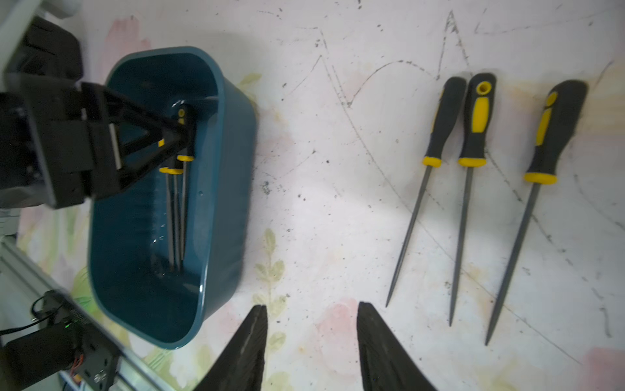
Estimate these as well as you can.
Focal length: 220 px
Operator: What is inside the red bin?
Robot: The bin is blue; it holds yellow-and-black-handled tools.
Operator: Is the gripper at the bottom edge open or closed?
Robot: The gripper is open.
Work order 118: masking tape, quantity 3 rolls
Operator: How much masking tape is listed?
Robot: 3 rolls
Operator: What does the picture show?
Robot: Robot grippers over a floral-patterned surface with black-and-yellow-handled tools, some lying loose and others in a dark blue bin.
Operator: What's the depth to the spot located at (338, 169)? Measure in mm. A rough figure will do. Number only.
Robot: 205
